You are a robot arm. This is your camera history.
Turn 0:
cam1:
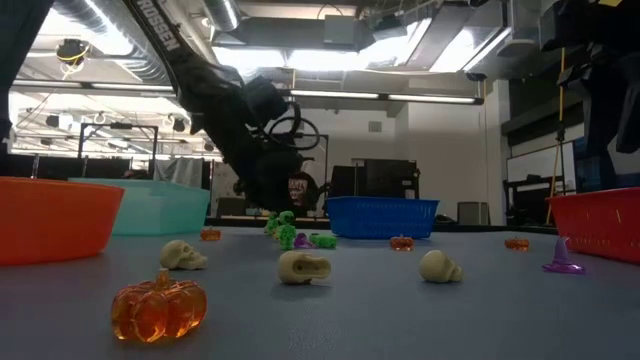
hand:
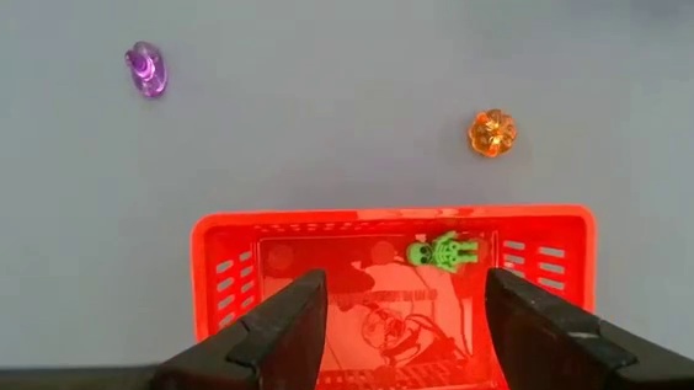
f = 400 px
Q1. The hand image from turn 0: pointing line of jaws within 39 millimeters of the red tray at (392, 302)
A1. nope

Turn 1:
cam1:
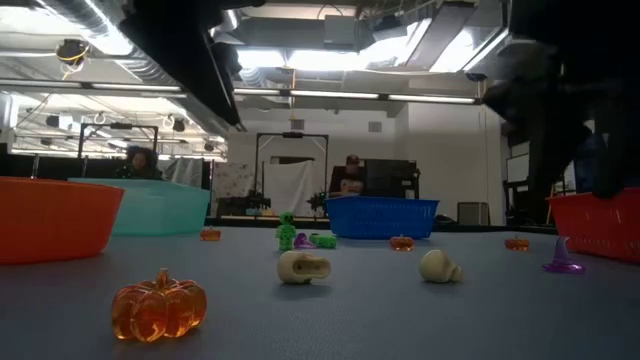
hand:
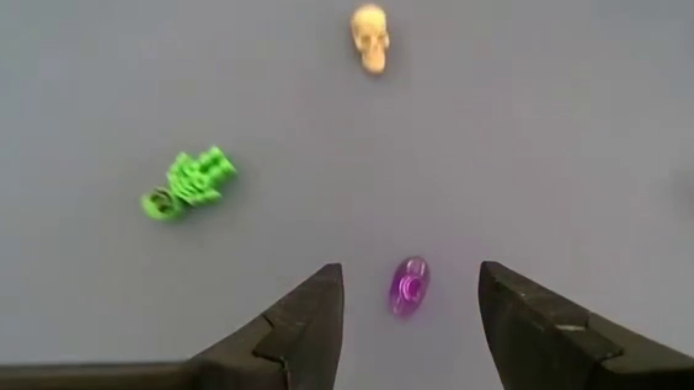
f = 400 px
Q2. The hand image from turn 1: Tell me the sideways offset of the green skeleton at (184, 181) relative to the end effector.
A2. left: 81 millimeters

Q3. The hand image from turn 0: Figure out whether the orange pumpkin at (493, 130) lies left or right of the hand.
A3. right

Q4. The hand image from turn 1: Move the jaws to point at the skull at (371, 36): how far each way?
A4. left: 12 millimeters; up: 69 millimeters

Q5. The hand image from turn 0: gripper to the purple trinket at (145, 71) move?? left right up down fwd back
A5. left: 113 millimeters; up: 56 millimeters; forward: 94 millimeters

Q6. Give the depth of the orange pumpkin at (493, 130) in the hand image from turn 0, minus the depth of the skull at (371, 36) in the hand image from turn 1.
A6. 41 millimeters

